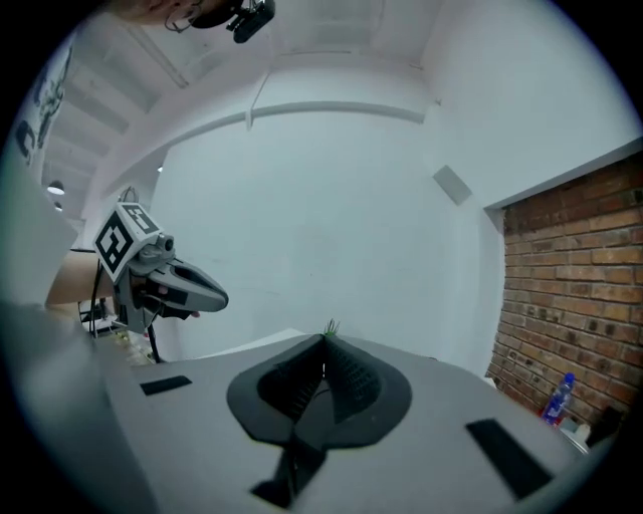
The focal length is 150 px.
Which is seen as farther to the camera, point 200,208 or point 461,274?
point 200,208

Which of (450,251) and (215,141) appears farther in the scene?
(215,141)

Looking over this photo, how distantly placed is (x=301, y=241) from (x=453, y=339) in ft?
3.879

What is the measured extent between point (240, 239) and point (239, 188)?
1.213ft

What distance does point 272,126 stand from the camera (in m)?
0.943

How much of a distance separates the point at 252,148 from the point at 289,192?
529 millimetres

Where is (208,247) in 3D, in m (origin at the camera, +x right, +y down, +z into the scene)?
(-0.807, -0.057, 0.923)

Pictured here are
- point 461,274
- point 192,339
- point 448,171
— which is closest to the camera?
point 448,171

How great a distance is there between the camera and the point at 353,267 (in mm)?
839

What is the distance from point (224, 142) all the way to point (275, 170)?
0.656 metres

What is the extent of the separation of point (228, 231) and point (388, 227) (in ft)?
3.336

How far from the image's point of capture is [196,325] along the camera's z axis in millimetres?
901

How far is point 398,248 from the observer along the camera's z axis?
82.5 centimetres

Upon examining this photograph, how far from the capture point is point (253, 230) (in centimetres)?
89.9

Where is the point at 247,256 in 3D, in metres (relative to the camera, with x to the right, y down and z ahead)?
(-0.470, 0.006, 0.893)

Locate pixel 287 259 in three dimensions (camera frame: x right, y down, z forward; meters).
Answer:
(-0.203, 0.023, 0.870)

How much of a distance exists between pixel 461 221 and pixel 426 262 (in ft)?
1.341

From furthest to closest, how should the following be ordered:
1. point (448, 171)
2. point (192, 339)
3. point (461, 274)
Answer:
point (192, 339) > point (461, 274) > point (448, 171)

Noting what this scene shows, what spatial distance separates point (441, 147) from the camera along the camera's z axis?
79.4 cm

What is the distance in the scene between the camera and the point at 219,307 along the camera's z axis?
0.564 feet

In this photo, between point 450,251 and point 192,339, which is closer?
point 450,251

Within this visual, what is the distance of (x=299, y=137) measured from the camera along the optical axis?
3.009 feet

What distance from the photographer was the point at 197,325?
90.0 cm
